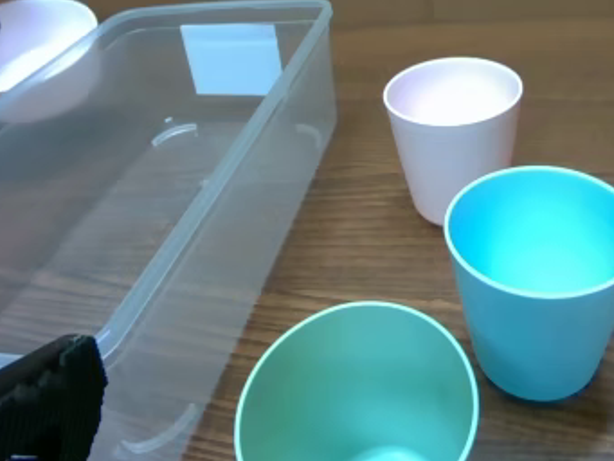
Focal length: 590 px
Stitching this image onto the right end of a panorama, would the container seen at (94, 220) sit nearer the stitch line than the far edge? Answer: Yes
If you covered the left half of this photo with your hand, would most of the container seen at (94, 220) still be visible? Answer: No
